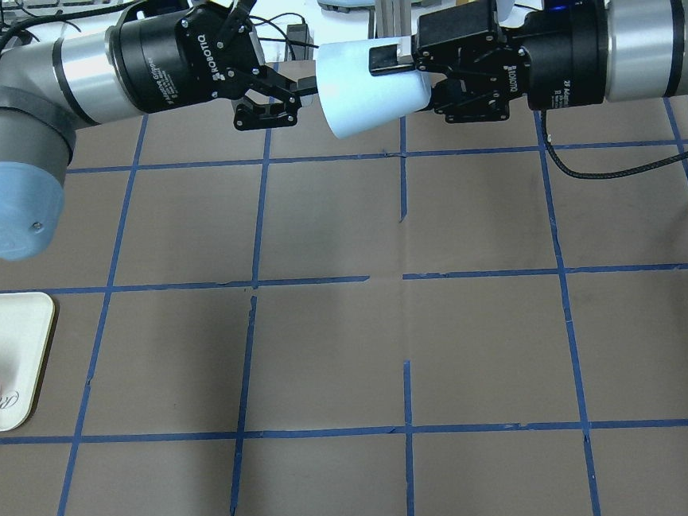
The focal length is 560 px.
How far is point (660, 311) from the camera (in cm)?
84.0
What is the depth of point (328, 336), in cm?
85.7
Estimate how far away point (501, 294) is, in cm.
86.6
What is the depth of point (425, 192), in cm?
94.8
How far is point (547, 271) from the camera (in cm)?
87.5
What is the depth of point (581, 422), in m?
0.778
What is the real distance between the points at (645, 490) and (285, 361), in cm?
53.2
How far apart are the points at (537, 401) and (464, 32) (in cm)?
55.2
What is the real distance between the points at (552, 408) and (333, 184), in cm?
51.5
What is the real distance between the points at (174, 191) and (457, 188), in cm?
49.8
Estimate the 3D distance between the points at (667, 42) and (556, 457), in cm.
55.6
